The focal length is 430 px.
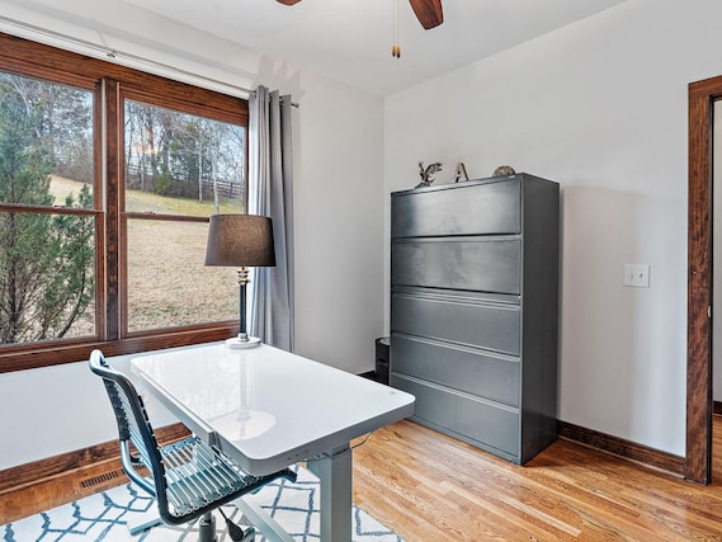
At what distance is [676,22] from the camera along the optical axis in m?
2.19

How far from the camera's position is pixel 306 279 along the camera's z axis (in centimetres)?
324

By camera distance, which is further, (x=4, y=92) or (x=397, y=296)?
(x=397, y=296)

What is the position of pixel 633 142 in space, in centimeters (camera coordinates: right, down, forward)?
(151, -71, 235)

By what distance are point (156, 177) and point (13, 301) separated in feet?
3.24

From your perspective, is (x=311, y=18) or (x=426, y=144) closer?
(x=311, y=18)

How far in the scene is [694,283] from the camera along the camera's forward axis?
6.95ft

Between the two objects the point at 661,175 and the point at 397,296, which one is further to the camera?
the point at 397,296

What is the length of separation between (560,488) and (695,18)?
2463 mm

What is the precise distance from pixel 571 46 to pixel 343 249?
2.07 metres

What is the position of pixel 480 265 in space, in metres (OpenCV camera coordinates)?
(0.71, -0.03, 2.52)

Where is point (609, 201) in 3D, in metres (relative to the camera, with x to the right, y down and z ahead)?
(1.44, -0.40, 2.45)

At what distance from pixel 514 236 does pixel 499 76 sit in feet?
4.23

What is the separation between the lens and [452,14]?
245 cm

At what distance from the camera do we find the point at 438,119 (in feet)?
10.9

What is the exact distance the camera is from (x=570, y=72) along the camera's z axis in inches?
102

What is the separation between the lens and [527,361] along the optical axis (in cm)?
238

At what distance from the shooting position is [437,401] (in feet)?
9.16

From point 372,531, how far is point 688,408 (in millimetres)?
1711

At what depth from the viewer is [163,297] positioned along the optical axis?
266 cm

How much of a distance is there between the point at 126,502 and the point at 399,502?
1.30 metres
